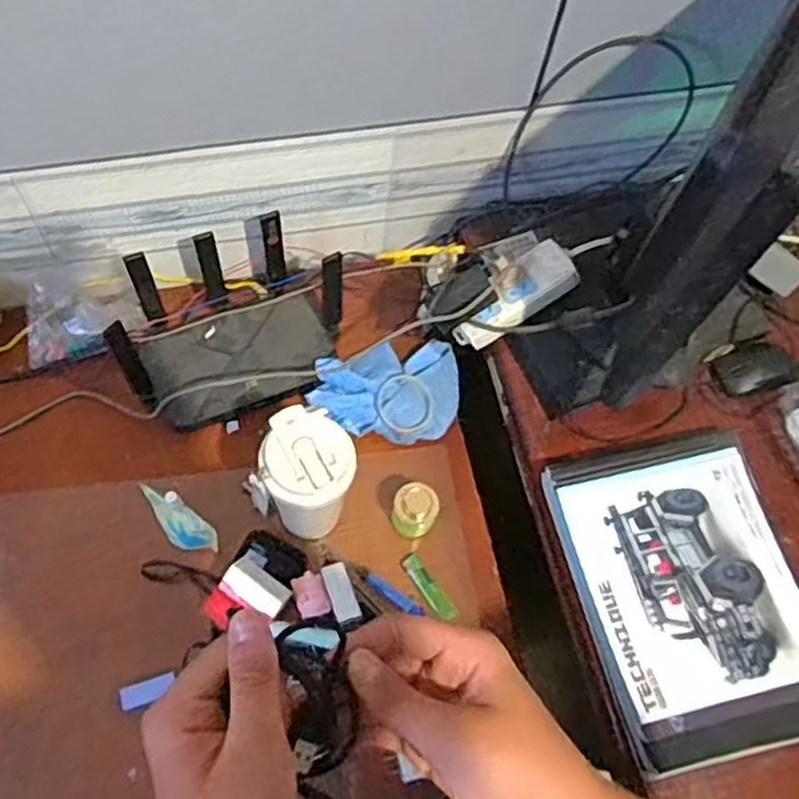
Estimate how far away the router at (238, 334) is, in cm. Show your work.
Endpoints: (105, 344), (342, 273)
Real span ~ 28.3 cm
Span in pixels = sqrt((342 - 105)**2 + (344 - 273)**2) = 247 px
Focal length ~ 760 px
Depth = focal length * real span / span in pixels = 760 * 28.3 / 247 = 87.1 cm
